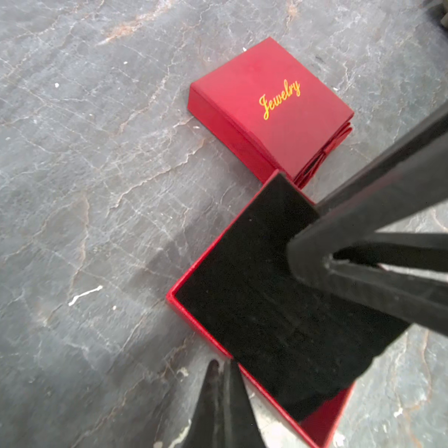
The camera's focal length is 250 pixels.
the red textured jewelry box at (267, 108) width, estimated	8.8 cm.
